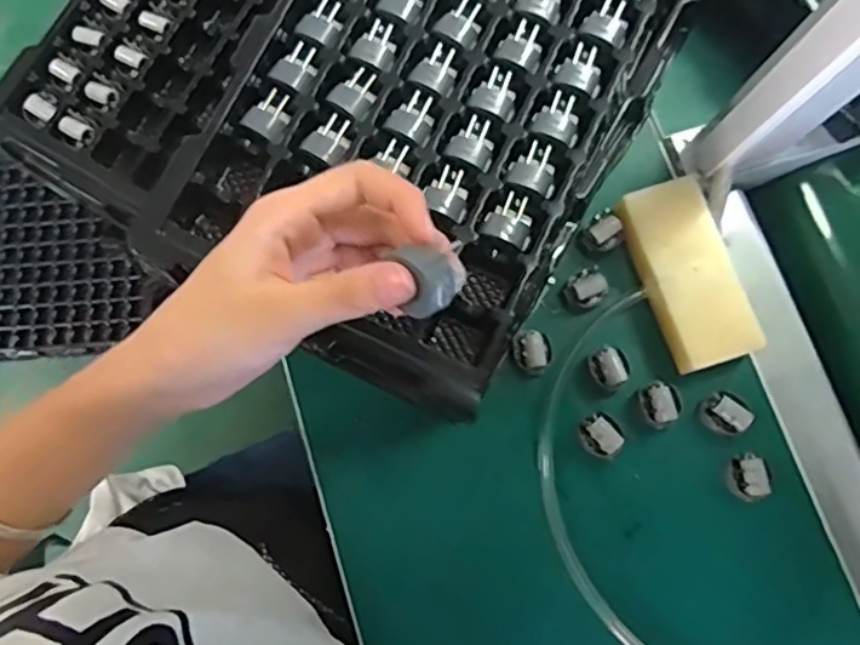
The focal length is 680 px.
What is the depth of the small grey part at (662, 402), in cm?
43.2
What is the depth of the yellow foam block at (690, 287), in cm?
44.1
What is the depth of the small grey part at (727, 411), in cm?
42.4
